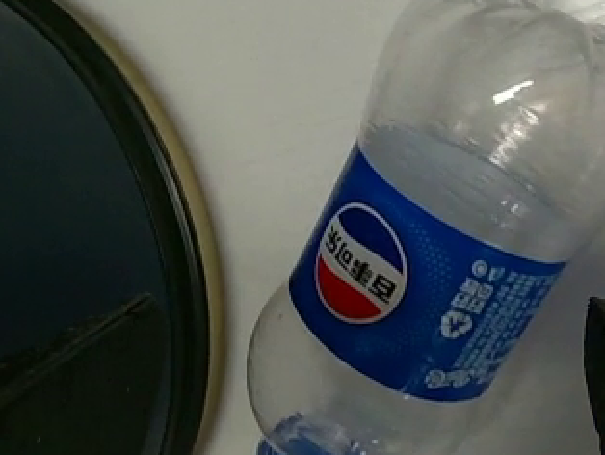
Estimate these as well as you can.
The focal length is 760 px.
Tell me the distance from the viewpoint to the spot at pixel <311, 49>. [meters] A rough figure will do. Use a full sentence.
Measured from the camera, the spot at pixel <311, 49> is 0.22 meters away.

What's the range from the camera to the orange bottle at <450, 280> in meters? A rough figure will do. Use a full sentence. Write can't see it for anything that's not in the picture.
can't see it

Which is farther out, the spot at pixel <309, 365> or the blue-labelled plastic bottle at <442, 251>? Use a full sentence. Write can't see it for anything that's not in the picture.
Comparing the blue-labelled plastic bottle at <442, 251> and the spot at pixel <309, 365>, the more distant object is the spot at pixel <309, 365>.

